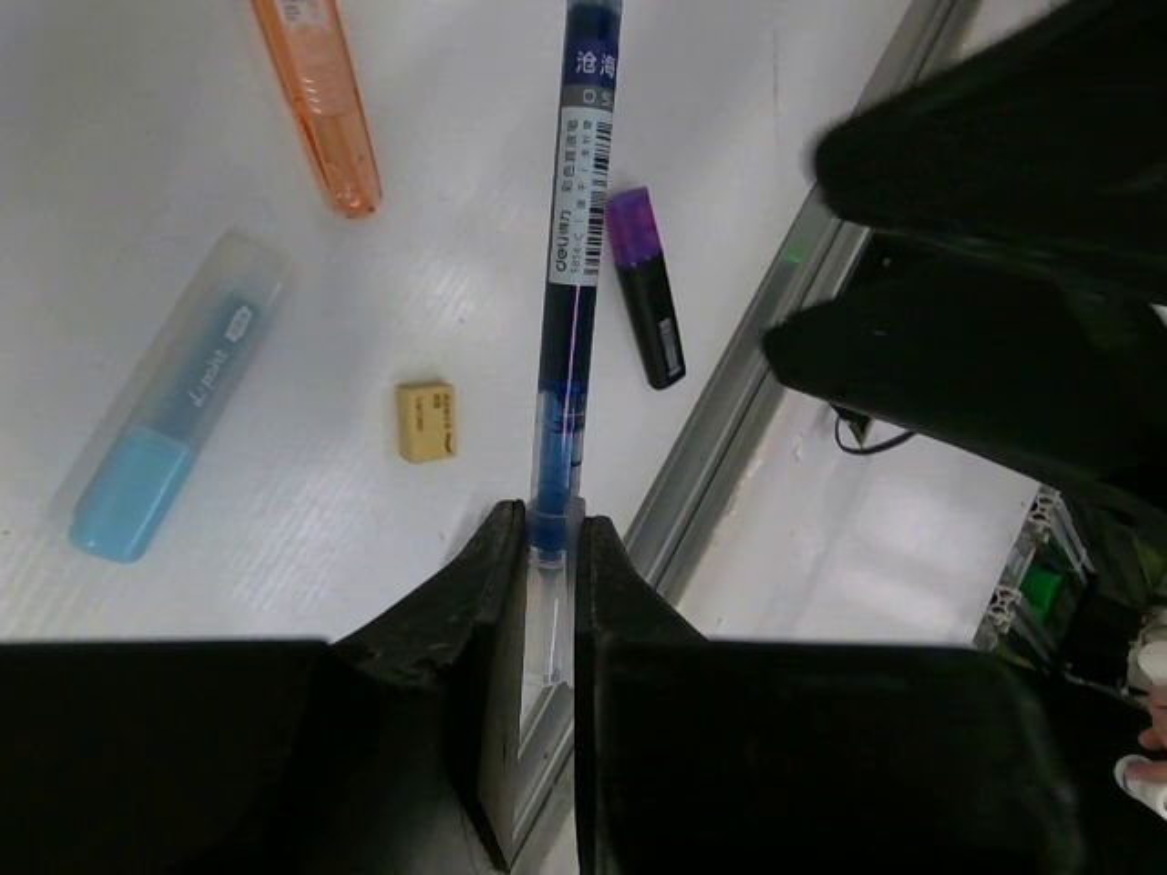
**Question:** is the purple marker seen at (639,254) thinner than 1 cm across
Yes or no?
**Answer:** no

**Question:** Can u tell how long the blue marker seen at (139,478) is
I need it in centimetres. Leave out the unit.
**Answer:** 12.1

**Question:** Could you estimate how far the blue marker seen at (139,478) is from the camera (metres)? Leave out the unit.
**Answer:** 0.240

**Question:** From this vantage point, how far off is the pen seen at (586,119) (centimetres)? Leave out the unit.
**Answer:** 12.2

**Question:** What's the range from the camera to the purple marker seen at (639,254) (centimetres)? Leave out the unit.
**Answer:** 35.6

